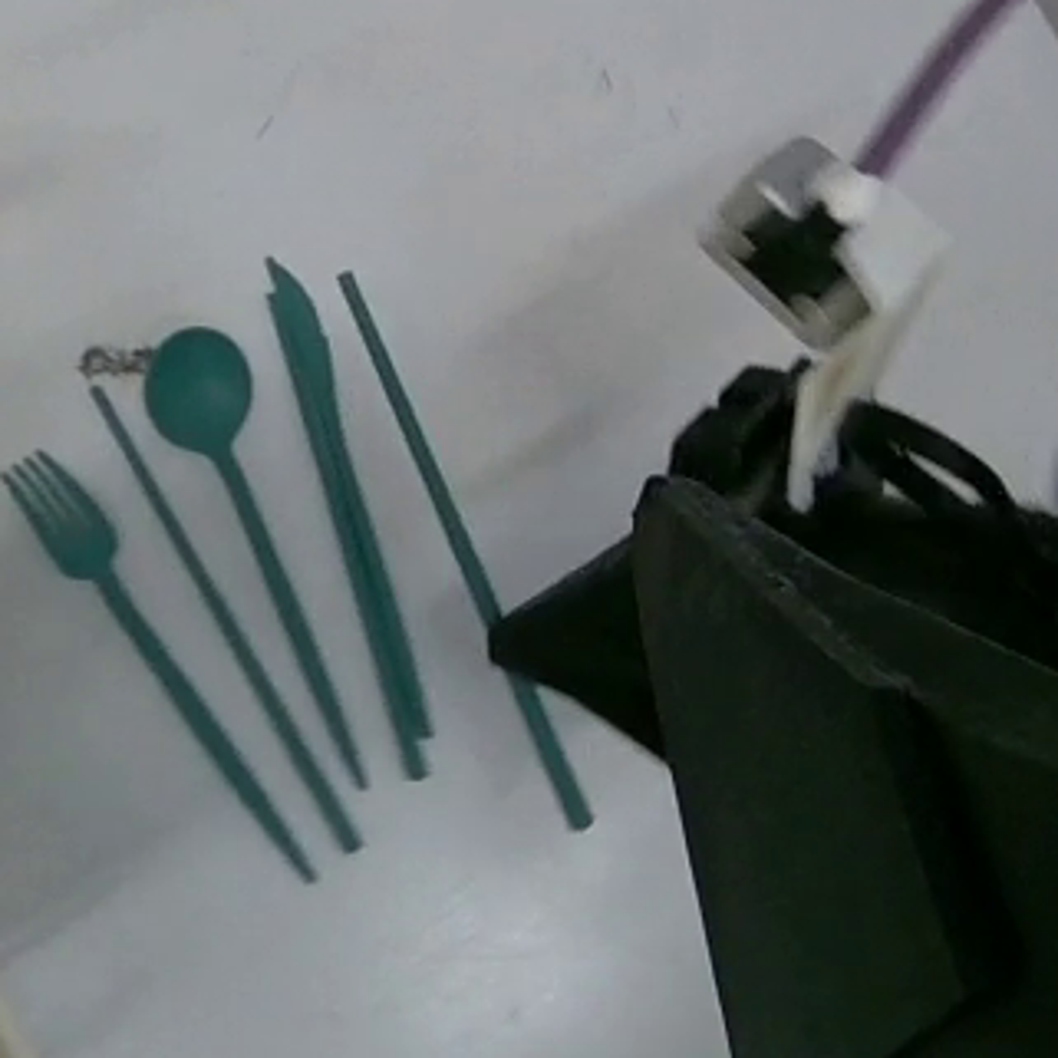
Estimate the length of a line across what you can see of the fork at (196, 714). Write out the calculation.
Actual size ≈ 17.7 cm
Edge pixels: (26, 458), (307, 881)
Size in pixels = √((307 - 26)² + (881 - 458)²) = 508 px
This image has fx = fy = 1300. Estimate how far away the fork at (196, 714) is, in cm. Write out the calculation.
Distance from the camera = focal length × actual size / size in pixels = 1300 × 17.7 / 508 = 45.3 cm
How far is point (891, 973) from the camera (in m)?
0.079
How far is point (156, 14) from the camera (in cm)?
51.6
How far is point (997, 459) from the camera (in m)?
0.612
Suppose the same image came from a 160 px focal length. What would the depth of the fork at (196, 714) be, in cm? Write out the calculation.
Distance from the camera = focal length × actual size / size in pixels = 160 × 17.7 / 508 = 5.6 cm
